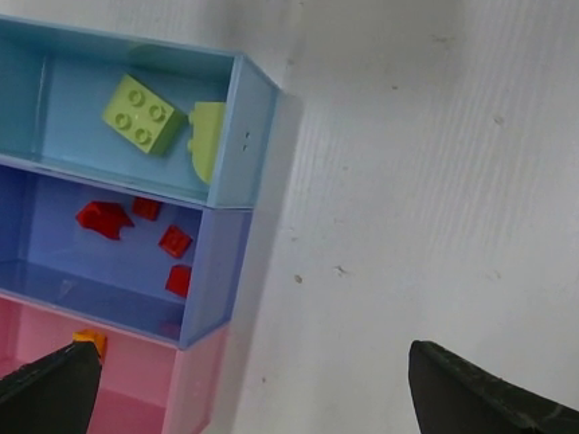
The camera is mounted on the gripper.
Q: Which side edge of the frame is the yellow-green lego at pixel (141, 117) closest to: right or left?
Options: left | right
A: left
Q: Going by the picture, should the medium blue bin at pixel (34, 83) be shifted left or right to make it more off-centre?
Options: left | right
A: left
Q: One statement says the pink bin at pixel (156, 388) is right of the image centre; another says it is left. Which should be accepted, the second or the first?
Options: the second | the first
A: the second
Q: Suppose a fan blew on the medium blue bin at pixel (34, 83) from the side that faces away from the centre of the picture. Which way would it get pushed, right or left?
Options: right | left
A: right
